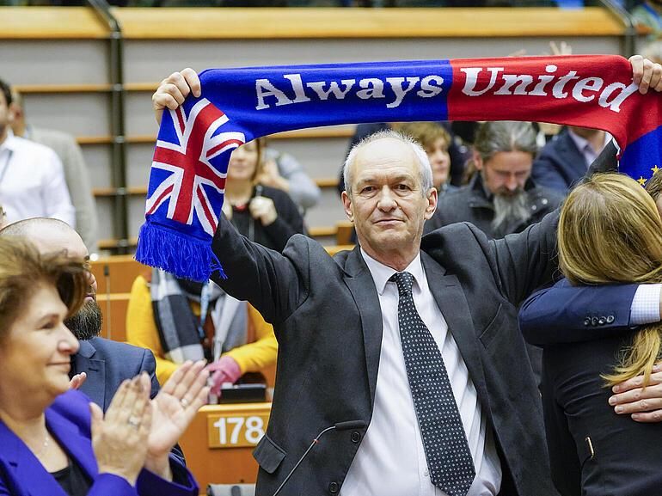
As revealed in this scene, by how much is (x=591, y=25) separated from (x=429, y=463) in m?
10.6

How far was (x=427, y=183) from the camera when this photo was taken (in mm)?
5047

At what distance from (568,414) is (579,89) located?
1.53 m

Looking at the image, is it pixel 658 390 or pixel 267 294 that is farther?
pixel 267 294

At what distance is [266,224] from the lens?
294 inches

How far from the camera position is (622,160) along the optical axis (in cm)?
534

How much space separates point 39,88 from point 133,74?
74cm

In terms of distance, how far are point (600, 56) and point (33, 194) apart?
4.33m

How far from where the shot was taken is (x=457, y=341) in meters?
4.71

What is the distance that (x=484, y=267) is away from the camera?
5.02m

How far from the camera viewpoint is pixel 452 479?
446 cm

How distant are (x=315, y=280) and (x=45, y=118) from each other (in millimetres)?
8591

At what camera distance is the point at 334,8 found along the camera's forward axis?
47.2ft

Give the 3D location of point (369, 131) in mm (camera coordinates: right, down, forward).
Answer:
(190, -575, 8992)

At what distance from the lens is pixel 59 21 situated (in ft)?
42.6

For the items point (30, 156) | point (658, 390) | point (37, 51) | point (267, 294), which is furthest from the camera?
point (37, 51)

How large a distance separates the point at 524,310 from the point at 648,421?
1.70 ft

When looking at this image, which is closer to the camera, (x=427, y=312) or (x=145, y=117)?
(x=427, y=312)

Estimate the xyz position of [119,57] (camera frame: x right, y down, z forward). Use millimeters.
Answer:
(-1523, -1371, 13031)

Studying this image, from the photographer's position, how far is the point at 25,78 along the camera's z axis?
1286cm

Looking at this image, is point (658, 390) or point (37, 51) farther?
point (37, 51)

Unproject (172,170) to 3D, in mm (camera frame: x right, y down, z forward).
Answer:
(-410, -200, 4691)

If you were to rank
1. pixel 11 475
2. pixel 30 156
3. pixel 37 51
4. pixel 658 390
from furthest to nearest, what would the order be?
pixel 37 51 > pixel 30 156 > pixel 658 390 > pixel 11 475
